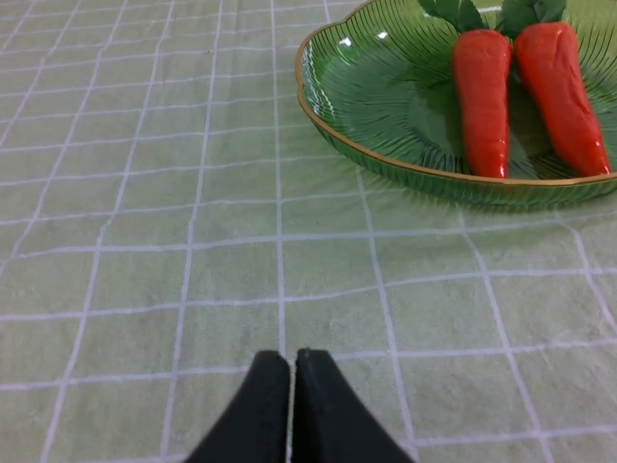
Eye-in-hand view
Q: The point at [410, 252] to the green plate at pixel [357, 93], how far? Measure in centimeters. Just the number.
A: 15.2
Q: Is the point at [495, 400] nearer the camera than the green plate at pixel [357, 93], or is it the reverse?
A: point at [495, 400]
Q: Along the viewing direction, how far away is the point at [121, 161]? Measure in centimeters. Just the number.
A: 39.0
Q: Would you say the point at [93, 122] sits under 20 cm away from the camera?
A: no
